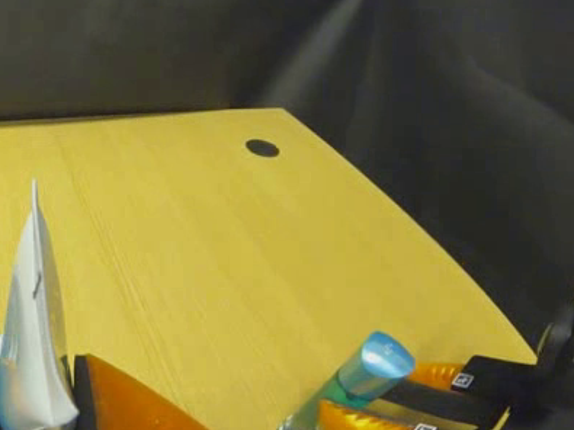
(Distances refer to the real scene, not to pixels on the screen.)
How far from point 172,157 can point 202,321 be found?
304mm

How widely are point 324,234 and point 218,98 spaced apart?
1.176 ft

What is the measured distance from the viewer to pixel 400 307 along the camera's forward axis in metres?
0.528

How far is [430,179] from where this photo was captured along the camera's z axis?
1023 millimetres

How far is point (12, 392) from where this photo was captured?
0.313 feet

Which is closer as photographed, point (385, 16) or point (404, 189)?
point (385, 16)

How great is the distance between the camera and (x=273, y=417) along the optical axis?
363mm

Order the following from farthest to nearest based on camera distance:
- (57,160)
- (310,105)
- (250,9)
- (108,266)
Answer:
1. (310,105)
2. (250,9)
3. (57,160)
4. (108,266)

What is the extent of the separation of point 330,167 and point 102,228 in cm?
39.2

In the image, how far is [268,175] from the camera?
0.661 meters

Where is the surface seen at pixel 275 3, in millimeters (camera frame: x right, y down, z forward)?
(13, -384, 712)

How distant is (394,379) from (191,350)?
187 millimetres

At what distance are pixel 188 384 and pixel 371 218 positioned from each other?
1.246 ft

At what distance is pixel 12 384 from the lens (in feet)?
0.317

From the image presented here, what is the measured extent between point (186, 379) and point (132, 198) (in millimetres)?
267

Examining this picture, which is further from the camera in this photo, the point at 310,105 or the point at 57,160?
the point at 310,105

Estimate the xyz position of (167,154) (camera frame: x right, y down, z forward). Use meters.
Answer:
(-0.165, -0.095, 0.627)

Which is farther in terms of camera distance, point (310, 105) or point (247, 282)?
point (310, 105)

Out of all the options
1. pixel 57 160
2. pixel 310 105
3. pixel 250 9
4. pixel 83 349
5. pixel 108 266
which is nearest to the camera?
pixel 83 349

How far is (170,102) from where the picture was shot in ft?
2.389

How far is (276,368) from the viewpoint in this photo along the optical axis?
1.327 feet

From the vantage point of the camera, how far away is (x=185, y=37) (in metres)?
0.656

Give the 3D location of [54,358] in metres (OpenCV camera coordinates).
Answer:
(-0.054, 0.043, 0.102)
